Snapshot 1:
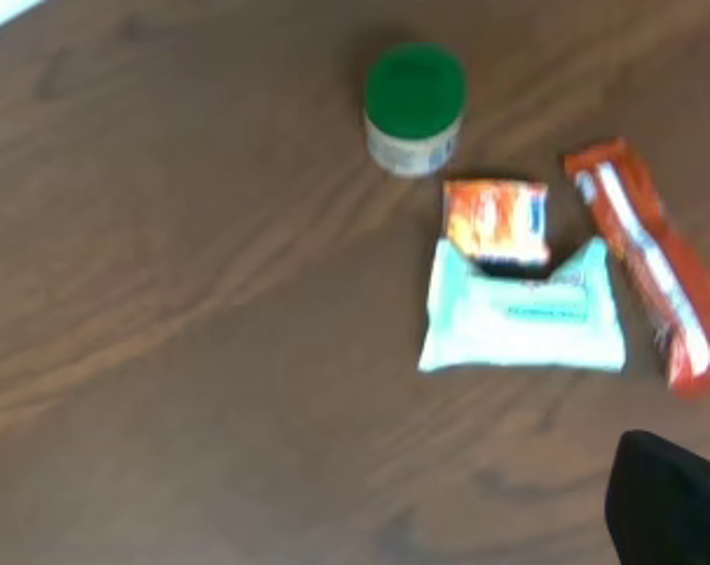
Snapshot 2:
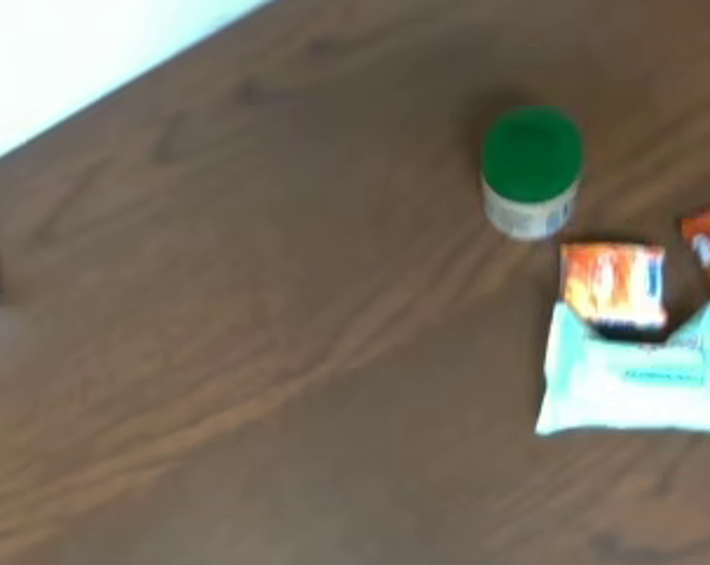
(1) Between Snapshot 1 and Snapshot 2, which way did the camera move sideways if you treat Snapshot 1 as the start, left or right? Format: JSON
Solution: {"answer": "left"}
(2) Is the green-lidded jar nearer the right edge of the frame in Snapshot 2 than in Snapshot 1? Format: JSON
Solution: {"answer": "yes"}
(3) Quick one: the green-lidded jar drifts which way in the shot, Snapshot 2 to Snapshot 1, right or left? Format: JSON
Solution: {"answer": "left"}
